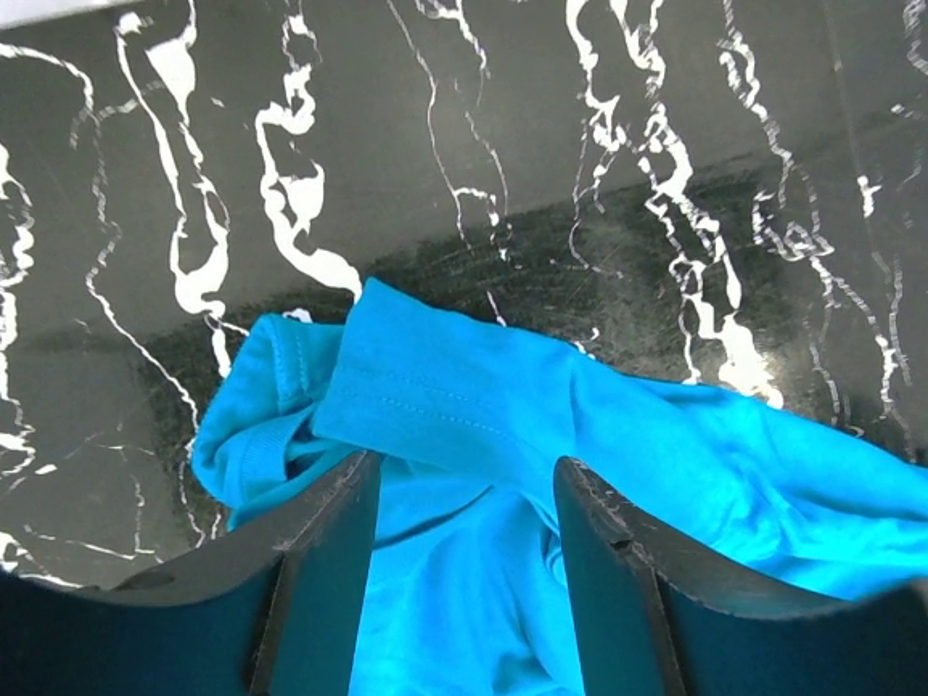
How far apart are the fingertips and the teal cloth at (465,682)?
Options: 2.6 inches | 5.1 inches
5.1 inches
